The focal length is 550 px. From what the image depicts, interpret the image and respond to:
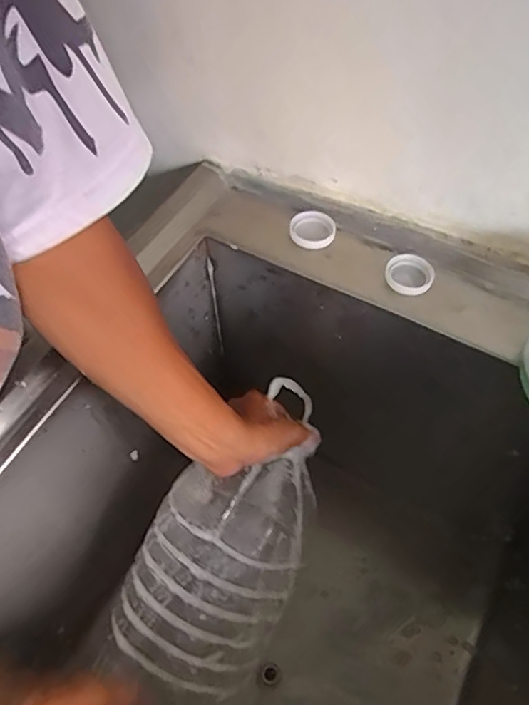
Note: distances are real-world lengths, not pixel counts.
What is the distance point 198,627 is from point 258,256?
362mm

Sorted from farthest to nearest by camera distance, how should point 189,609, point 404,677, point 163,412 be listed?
point 404,677
point 189,609
point 163,412

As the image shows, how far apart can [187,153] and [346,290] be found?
9.44 inches

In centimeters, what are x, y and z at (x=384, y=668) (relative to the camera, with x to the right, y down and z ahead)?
(15.5, 40.9, 67.0)

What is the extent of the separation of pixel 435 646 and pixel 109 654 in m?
0.42

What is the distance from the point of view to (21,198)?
322 mm

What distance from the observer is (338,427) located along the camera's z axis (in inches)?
29.18

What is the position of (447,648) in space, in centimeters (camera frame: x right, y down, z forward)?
(24.3, 39.3, 68.3)

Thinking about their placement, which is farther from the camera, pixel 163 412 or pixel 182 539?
pixel 182 539

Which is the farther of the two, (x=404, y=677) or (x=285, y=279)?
(x=404, y=677)

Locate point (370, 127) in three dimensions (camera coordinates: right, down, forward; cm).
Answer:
(9.6, -20.0, 50.4)

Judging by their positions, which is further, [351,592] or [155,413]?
[351,592]

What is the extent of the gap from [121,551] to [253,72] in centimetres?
56.4

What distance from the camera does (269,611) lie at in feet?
1.71

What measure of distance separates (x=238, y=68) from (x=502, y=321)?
33.6cm

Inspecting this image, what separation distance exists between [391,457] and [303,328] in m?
0.25

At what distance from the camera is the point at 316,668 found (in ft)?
2.19

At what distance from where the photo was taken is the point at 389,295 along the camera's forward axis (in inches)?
20.52

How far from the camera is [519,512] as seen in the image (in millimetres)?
670

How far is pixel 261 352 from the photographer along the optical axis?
27.39 inches

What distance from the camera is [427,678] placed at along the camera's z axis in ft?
2.17

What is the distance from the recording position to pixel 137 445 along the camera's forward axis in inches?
24.02

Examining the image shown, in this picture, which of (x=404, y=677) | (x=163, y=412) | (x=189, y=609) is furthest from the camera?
(x=404, y=677)
